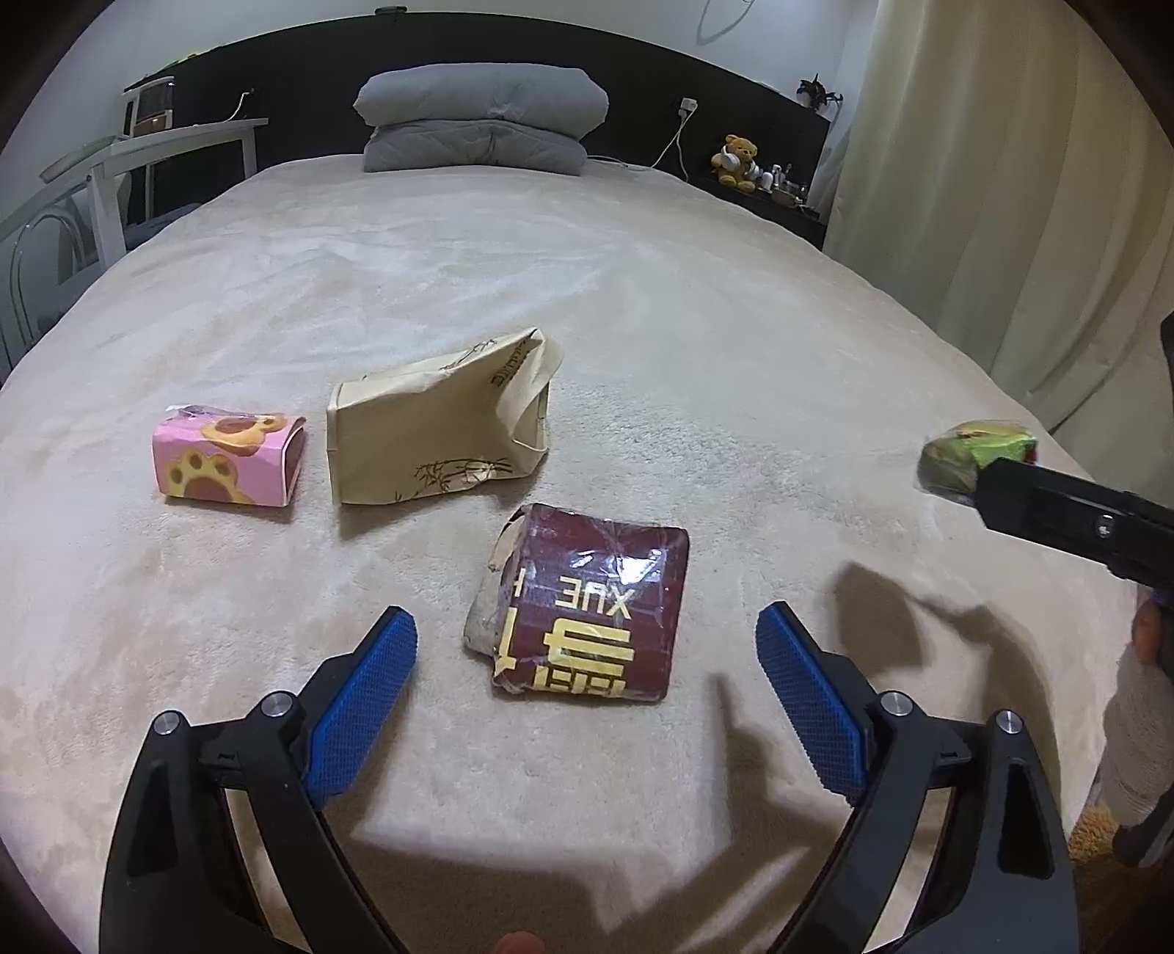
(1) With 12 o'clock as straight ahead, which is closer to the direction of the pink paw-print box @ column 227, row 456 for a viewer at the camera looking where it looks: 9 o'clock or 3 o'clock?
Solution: 9 o'clock
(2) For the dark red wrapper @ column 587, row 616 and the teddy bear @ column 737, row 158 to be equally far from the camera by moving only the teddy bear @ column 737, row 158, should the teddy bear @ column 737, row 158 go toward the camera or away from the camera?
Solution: toward the camera
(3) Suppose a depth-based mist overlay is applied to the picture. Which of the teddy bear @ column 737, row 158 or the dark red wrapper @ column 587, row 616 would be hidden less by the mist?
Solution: the dark red wrapper
